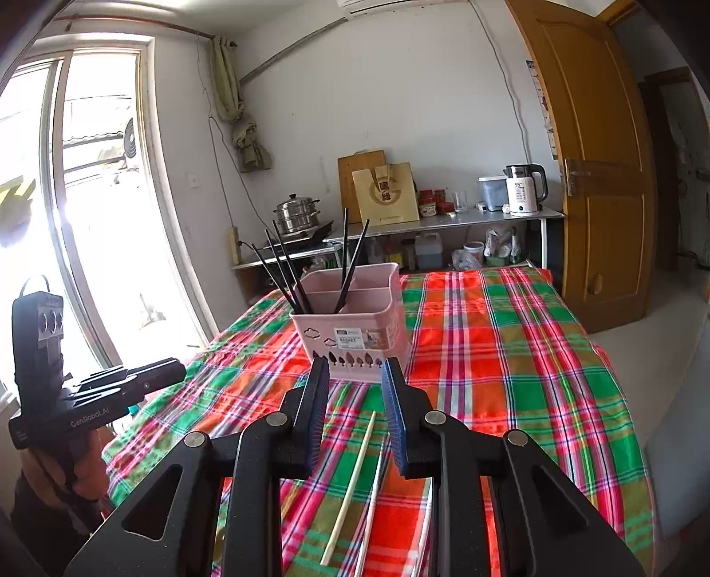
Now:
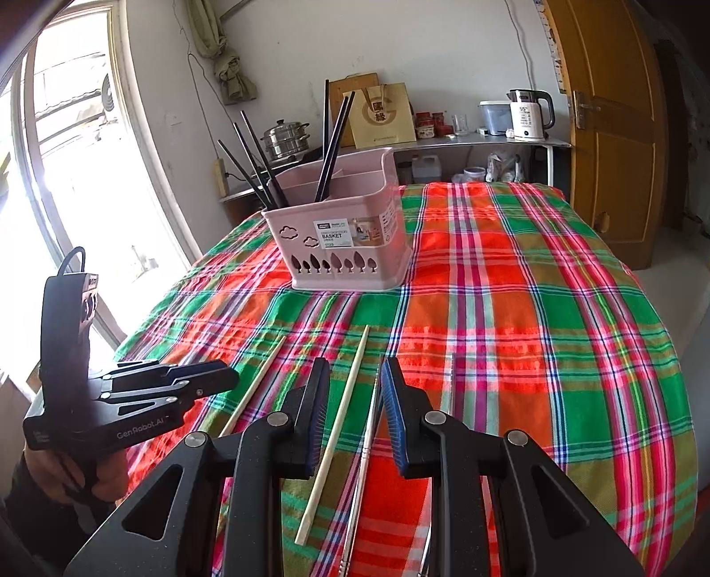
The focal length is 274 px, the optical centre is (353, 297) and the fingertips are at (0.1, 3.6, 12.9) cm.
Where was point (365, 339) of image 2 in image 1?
[373, 422]
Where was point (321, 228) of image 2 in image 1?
[339, 334]
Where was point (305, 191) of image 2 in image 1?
[326, 297]
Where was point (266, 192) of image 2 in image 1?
[292, 295]
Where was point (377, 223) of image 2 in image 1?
[384, 334]
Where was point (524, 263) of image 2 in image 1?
[503, 356]
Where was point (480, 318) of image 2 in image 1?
[462, 405]
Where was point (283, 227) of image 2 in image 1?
[307, 328]
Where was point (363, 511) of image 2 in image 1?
[370, 542]
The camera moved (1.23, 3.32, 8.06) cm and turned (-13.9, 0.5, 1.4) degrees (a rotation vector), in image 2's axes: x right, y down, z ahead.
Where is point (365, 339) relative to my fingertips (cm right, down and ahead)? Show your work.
Same point in image 1: (373, 422)
Lens distortion: small
Without the rotation = (373, 422) rotated by (13.9, -0.5, -1.4) degrees = (371, 348)
Shift in y = 348 - 339 = 9 px, too small to triangulate
Depth by eye: about 24.8 cm
Right of the camera = (x - centre x) * depth / focal length = (365 - 353) * 24.8 / 274 = 1.1 cm
Down from the camera = (y - centre y) * depth / focal length = (339 - 297) * 24.8 / 274 = 3.8 cm
Offset = (right, down, depth) - fingertips = (1.1, 3.8, 24.8) - (0.1, 3.6, 12.9) = (1.0, 0.2, 11.9) cm
Would closing now pinch that exact spot? no
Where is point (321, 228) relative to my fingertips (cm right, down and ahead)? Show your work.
Same point in image 1: (339, 334)
Lens distortion: small
Without the rotation = (339, 334) rotated by (13.9, -0.5, -1.4) degrees = (337, 268)
Shift in y = 268 - 228 = 40 px
Pixels from centre = 268 - 297 = -29 px
Depth = (focal length * move down - pixels from centre * move ahead) / shift = (274 * 3.32 - (-29) * 8.06) / 40 = (909.68 - (-233.74)) / 40 = 1143.42 / 40 = 28.6 cm
Right of the camera: about -3.4 cm
Down from the camera: about -7.4 cm
Offset = (right, down, depth) - fingertips = (-3.4, -7.4, 28.6) - (0.1, 3.6, 12.9) = (-3.5, -11.0, 15.7) cm
Would closing now pinch that exact spot? no
